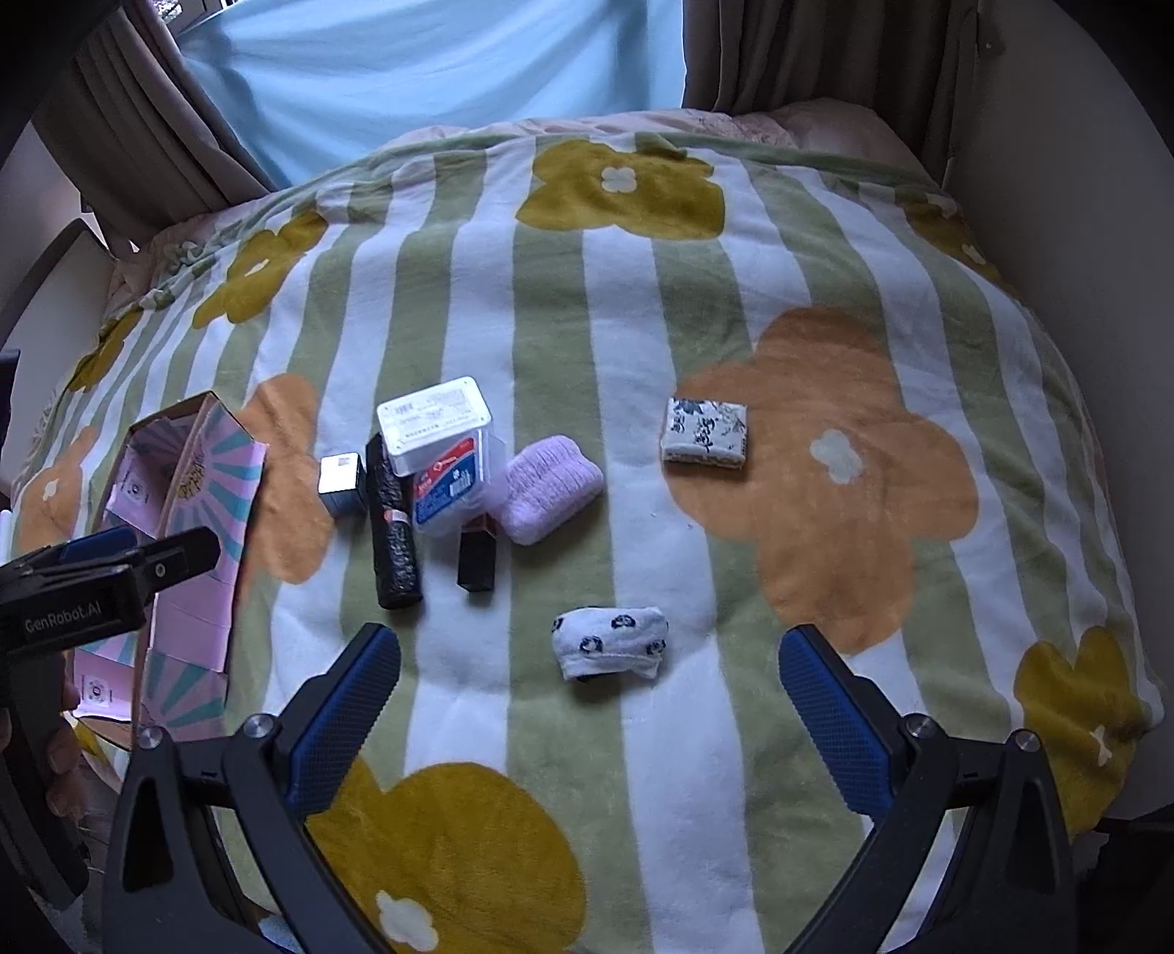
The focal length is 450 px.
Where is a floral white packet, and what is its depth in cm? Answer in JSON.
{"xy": [706, 434], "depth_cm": 31.6}
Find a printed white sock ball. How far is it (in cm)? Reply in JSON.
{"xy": [610, 641], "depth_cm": 24.7}
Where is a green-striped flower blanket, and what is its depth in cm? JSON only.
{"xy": [807, 514], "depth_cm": 28.7}
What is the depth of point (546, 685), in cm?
26.4
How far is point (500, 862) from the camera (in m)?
0.19
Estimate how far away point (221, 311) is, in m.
0.45
